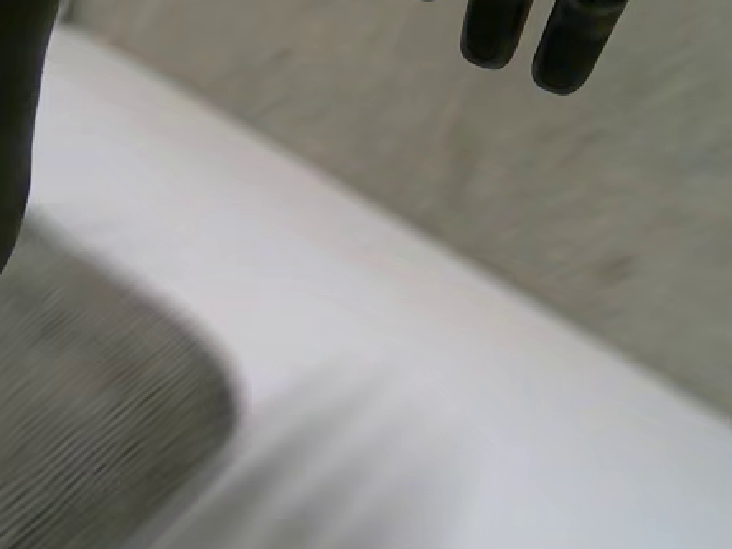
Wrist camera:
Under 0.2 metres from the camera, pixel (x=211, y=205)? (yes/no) No.
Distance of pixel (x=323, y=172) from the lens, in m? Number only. 0.738
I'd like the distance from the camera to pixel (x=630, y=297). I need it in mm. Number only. 628
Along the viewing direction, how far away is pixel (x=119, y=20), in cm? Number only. 82.4
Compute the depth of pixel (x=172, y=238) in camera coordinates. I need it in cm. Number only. 45.2
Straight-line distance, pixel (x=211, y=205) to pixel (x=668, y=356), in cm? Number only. 43.3
